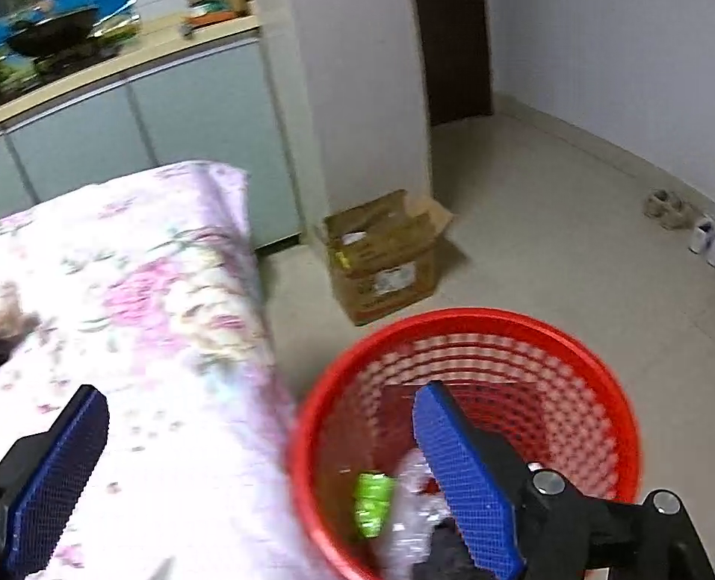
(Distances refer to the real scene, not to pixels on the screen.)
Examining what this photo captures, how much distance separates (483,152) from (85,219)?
182.1 centimetres

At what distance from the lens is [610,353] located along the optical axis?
1069mm

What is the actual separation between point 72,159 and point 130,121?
0.627ft

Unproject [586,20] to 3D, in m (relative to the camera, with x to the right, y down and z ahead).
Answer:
(1.050, -1.105, 1.549)

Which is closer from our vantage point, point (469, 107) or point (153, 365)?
point (153, 365)

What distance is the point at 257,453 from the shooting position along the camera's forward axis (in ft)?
0.757

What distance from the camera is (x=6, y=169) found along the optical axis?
3.058 ft

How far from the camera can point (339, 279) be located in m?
1.201

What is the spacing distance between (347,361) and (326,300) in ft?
3.399

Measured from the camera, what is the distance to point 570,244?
1.417 m

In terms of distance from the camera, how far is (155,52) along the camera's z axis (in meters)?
0.980

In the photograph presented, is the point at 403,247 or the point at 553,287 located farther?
the point at 553,287

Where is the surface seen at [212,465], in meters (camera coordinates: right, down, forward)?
(-0.073, 0.093, 0.221)

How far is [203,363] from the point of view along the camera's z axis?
0.276 m

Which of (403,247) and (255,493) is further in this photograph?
(403,247)

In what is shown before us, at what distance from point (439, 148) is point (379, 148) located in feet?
3.158

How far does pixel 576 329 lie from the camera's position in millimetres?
1145
